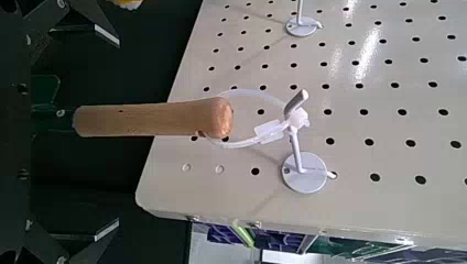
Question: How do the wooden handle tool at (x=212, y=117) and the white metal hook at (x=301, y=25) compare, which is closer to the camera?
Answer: The closer one is the wooden handle tool.

